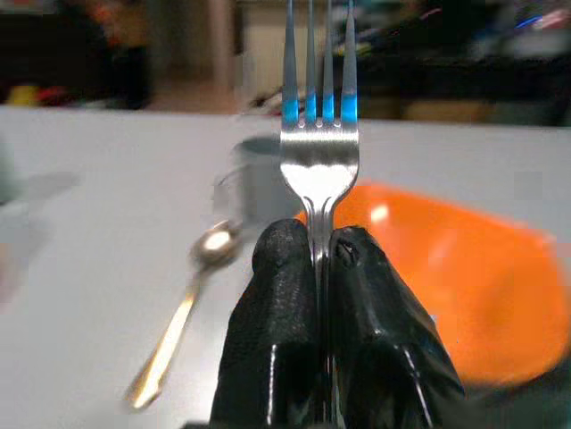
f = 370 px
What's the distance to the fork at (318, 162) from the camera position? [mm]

Around 114 mm

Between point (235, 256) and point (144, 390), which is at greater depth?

Point (235, 256)

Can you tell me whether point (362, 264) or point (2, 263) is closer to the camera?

Point (362, 264)

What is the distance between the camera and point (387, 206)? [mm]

Around 301 mm

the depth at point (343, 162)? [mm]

Around 113 mm

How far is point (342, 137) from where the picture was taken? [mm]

Around 117 mm

